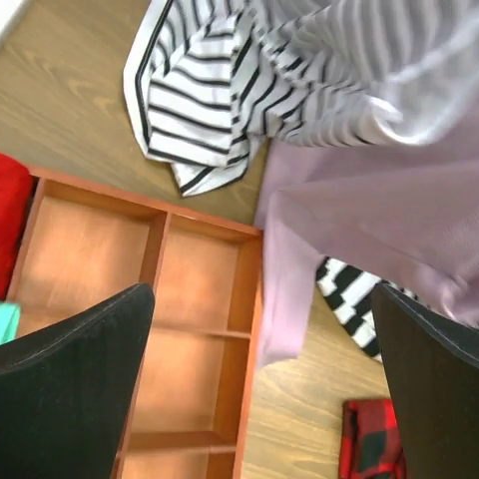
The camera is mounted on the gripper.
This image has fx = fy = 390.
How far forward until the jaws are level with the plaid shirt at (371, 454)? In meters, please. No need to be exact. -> 0.01 m
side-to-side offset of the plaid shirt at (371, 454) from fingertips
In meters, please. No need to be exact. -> right 0.10 m
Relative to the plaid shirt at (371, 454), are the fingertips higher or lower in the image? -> higher
